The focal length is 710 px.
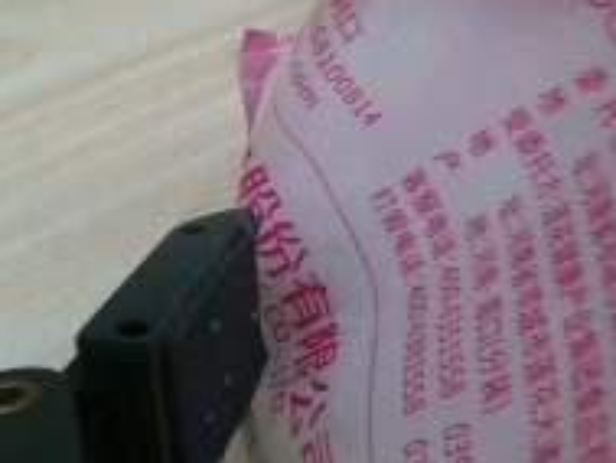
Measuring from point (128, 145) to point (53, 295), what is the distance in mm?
40

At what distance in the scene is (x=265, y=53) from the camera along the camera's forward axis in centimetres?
18.3

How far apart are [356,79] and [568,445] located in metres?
0.046

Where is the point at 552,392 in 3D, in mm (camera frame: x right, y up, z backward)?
(22, -14, -60)

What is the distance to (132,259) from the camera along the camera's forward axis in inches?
5.98

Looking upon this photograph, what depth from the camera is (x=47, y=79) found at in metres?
0.176

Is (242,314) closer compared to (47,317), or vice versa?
(242,314)

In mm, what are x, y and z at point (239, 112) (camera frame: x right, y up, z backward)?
(-16, 29, -178)

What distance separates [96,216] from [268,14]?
0.254ft

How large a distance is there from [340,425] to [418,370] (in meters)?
0.013

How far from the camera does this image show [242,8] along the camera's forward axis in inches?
7.83

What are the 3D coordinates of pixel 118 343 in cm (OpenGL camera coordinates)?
(-1.7, -1.1, -6.9)

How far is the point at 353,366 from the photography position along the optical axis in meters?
0.080

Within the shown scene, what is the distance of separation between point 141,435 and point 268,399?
0.083 ft

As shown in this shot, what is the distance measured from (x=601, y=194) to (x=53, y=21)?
0.162m

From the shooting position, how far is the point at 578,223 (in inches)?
2.36

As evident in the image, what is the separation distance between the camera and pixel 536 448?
0.198ft

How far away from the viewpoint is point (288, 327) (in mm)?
89

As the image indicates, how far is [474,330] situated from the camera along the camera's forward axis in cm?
6.8

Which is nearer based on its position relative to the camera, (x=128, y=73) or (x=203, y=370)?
(x=203, y=370)

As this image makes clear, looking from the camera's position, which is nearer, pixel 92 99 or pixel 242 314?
pixel 242 314

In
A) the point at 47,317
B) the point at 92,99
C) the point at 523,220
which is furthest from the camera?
the point at 92,99

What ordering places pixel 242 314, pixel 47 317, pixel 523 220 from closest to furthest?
1. pixel 523 220
2. pixel 242 314
3. pixel 47 317
